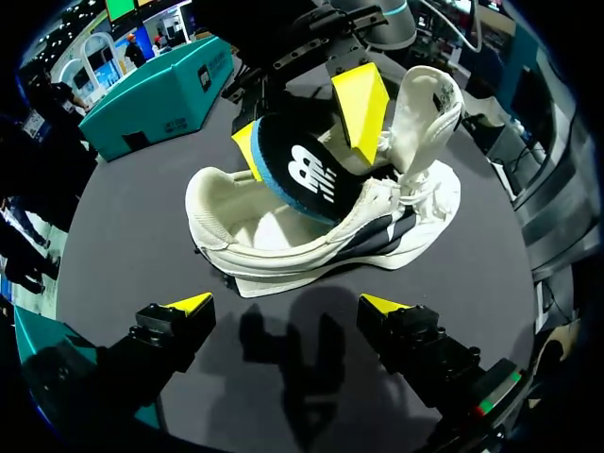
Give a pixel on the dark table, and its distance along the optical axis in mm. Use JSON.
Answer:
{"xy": [133, 227], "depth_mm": 225}

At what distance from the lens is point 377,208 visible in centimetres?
11.3

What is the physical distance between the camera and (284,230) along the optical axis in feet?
0.560

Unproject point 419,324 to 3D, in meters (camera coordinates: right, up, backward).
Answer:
(0.049, -0.039, -0.061)

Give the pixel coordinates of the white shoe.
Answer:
(311, 237)

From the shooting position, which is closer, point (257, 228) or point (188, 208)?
point (188, 208)

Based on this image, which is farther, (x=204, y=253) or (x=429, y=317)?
(x=204, y=253)

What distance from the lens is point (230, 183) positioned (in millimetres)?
132

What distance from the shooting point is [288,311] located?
0.584ft

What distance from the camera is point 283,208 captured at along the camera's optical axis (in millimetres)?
178

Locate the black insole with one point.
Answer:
(300, 178)

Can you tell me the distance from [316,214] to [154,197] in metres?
0.272

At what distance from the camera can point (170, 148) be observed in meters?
0.297

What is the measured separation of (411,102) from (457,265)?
0.201 metres

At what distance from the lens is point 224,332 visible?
169 mm

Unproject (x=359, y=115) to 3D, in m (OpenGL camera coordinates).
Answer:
(0.026, 0.045, -0.070)

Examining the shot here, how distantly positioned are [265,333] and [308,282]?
0.065 m

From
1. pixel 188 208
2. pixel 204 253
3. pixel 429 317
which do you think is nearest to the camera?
pixel 429 317

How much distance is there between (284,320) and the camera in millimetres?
174

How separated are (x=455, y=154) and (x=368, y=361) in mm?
376
